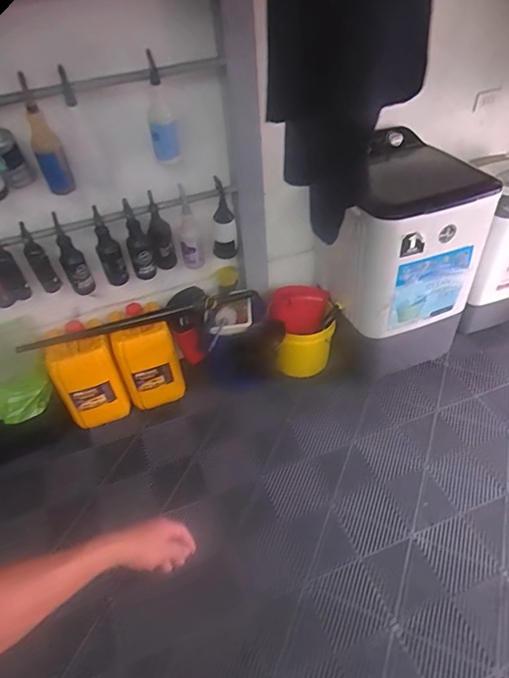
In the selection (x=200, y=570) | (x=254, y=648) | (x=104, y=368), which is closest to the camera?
(x=254, y=648)

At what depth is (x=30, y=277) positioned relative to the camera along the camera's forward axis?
1.549m

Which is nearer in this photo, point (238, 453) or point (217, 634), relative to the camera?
point (217, 634)

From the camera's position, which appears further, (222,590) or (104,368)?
(104,368)

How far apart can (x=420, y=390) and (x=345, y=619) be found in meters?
0.952

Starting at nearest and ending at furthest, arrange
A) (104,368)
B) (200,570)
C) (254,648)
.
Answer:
(254,648)
(200,570)
(104,368)

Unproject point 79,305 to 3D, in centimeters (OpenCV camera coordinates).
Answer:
(-71.1, -13.4, 177.9)

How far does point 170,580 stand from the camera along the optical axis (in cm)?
146.3

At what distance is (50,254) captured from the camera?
1.593 meters

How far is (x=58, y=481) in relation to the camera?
176.4 cm

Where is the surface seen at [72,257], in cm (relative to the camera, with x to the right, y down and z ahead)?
(-64.6, -28.8, 155.6)

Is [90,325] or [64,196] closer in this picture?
[64,196]

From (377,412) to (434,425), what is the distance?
0.761 feet

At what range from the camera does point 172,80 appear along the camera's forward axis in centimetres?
137.5

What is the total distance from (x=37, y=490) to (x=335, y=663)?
4.100 feet

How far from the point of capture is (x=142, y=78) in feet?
4.478

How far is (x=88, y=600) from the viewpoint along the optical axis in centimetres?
139.6

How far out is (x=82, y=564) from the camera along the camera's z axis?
544 millimetres

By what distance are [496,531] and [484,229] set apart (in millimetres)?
1035

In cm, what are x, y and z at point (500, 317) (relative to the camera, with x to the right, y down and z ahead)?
(120.0, -10.3, 214.3)

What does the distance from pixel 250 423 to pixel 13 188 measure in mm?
1208

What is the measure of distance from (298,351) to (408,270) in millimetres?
563

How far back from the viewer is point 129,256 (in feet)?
5.536
